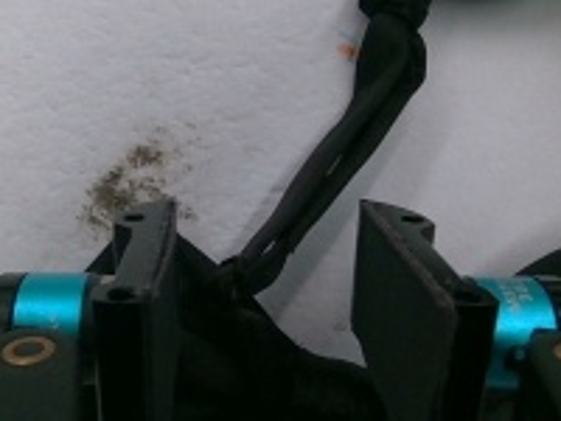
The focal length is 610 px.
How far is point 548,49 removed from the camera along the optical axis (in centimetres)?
14.3

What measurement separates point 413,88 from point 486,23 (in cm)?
3.2

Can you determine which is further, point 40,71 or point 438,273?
point 40,71

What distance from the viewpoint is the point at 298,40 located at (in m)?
0.139

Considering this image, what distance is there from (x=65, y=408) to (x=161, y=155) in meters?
0.081

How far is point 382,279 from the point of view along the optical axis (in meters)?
0.093

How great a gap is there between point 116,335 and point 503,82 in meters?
0.108

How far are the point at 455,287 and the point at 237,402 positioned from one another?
49mm

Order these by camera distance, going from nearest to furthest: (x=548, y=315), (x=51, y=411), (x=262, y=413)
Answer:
(x=51, y=411) < (x=548, y=315) < (x=262, y=413)

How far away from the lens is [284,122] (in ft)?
0.444

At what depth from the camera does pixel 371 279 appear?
3.87 inches

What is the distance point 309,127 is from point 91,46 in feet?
0.174

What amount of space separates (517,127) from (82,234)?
3.85 inches

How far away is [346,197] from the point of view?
134mm

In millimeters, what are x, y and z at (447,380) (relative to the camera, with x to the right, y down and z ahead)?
(20, 20, 75)

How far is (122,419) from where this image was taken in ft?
0.234

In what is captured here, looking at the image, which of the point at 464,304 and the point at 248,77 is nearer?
the point at 464,304

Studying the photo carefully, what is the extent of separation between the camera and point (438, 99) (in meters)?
0.139

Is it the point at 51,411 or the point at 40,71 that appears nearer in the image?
the point at 51,411

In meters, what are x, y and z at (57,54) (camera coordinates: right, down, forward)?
(-0.051, -0.036, 0.134)

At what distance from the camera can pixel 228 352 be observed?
3.92 inches

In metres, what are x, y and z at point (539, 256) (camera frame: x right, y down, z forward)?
(0.054, 0.010, 0.135)

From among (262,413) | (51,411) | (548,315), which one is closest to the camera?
(51,411)
